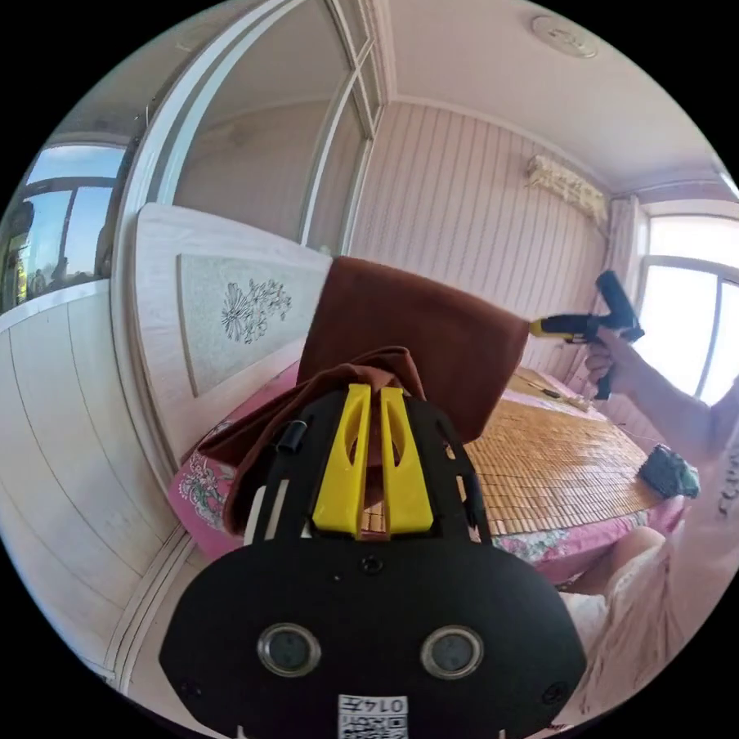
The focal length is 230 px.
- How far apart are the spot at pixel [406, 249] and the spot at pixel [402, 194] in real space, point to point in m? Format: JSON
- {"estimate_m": 0.71}
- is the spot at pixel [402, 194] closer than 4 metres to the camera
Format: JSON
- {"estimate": true}
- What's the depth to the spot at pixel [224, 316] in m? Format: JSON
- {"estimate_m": 0.73}
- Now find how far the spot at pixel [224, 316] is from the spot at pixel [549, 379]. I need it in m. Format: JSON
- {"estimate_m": 3.35}
